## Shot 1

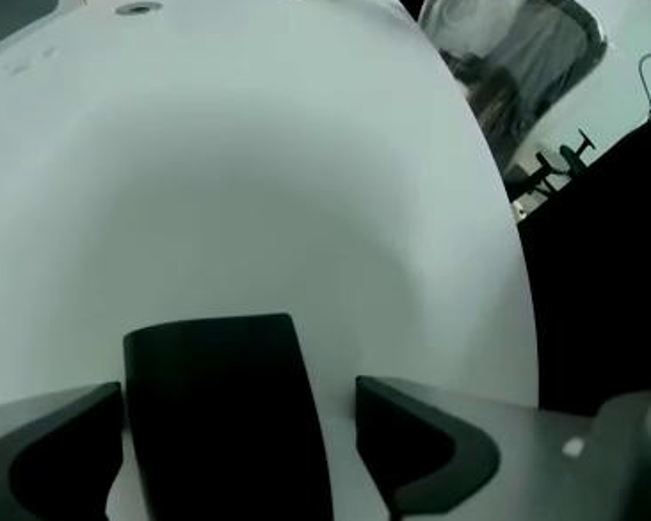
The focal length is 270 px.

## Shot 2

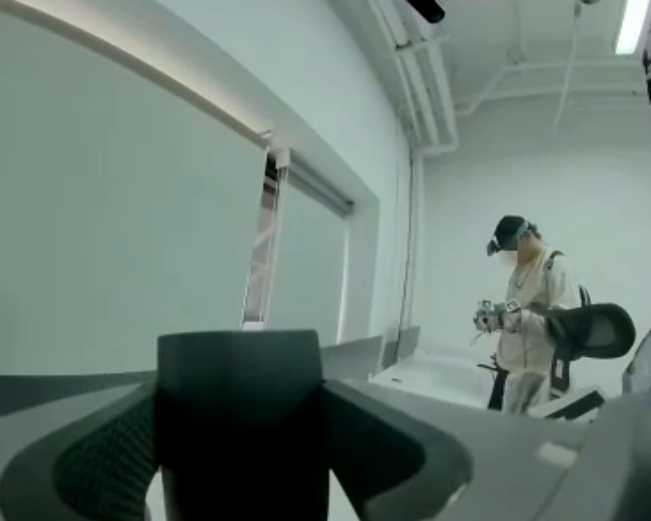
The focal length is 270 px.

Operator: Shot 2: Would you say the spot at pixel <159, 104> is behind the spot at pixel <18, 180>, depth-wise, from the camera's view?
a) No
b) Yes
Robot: b
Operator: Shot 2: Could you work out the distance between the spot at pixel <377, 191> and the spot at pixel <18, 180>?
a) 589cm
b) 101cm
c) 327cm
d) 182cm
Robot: d
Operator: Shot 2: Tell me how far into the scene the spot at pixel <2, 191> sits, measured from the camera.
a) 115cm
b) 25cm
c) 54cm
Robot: b
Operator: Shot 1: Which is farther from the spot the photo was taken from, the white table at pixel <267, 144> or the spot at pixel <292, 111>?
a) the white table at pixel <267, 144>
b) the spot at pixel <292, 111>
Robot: b
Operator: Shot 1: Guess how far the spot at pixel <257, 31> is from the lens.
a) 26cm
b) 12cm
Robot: a
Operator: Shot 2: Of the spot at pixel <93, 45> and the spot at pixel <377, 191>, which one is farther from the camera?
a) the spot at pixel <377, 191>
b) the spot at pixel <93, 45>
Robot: a
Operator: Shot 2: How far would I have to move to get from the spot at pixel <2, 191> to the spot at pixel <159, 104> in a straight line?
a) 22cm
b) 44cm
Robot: b
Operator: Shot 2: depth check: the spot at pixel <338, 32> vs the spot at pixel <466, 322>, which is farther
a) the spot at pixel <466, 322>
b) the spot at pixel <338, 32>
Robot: a
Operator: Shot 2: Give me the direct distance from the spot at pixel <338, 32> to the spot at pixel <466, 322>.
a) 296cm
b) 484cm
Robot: a
